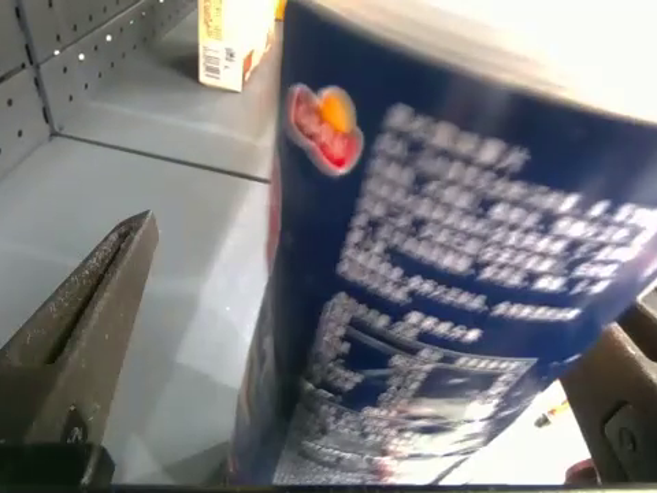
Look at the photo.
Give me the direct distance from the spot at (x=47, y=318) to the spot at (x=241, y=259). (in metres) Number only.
0.22
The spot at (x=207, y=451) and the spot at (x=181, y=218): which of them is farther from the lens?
spot at (x=181, y=218)
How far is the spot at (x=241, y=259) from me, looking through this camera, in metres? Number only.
0.30
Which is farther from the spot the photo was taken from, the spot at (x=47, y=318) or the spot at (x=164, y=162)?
spot at (x=164, y=162)
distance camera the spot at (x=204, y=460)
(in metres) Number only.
0.21
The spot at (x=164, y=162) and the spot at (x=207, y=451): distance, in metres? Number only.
0.23
